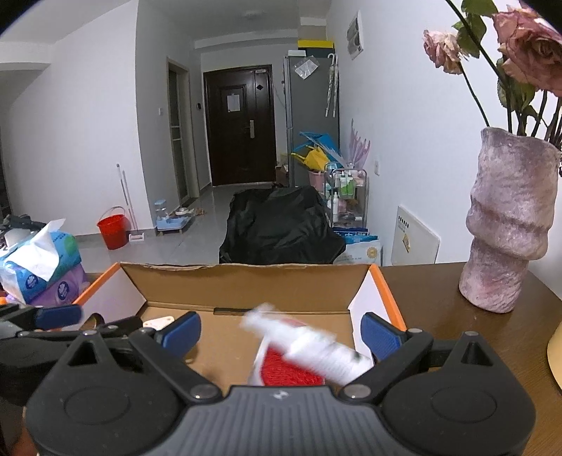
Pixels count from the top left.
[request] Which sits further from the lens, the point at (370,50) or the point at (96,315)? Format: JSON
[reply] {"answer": "point at (370,50)"}
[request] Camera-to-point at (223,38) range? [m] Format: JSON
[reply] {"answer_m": 3.07}
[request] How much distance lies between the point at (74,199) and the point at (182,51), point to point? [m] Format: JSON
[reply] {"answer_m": 2.52}
